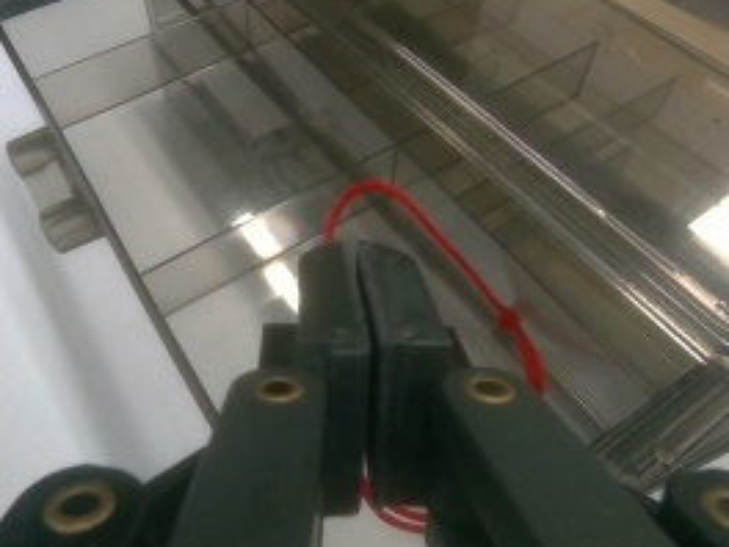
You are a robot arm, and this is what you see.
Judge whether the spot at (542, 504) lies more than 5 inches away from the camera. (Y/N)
N
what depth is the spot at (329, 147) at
roughly 16.7 centimeters
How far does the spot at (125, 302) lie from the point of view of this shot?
roughly 20.9 centimeters
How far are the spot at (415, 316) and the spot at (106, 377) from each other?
roughly 14.6 centimeters
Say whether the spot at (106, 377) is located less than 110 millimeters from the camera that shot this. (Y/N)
N
